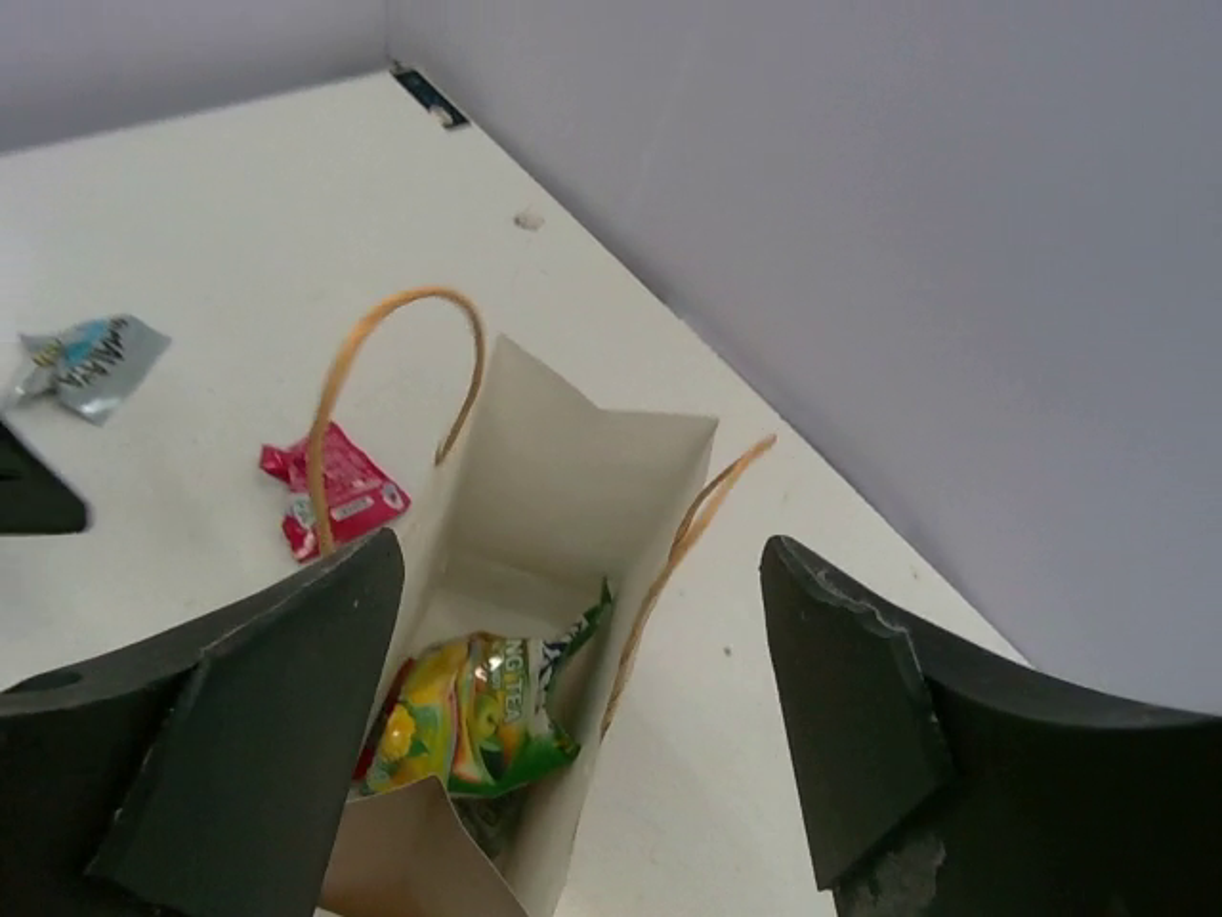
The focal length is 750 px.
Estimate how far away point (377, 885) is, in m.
0.272
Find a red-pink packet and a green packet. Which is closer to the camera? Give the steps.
Red-pink packet: pixel (363, 495), depth ≈ 54.5 cm
Green packet: pixel (464, 717), depth ≈ 39.9 cm
Compare the depths: 39.9 < 54.5
Closer: green packet
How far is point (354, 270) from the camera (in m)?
0.671
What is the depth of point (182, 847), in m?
0.077
